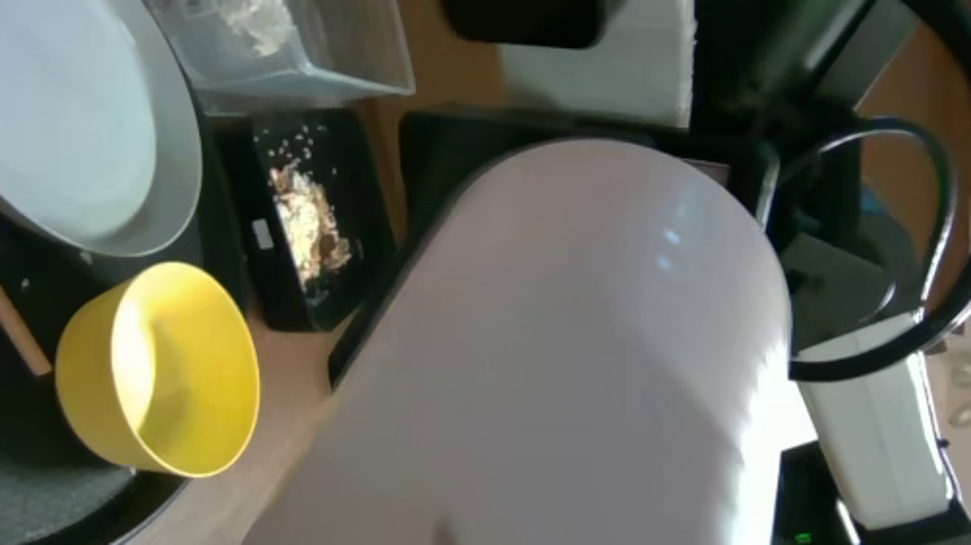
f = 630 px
In image terms, the vertical direction the round white plate at (43, 86) must move to reach the yellow bowl at (155, 364) is down.
The way the yellow bowl at (155, 364) must go, vertically in the frame, to land at the round black tray at (8, 524) is down.
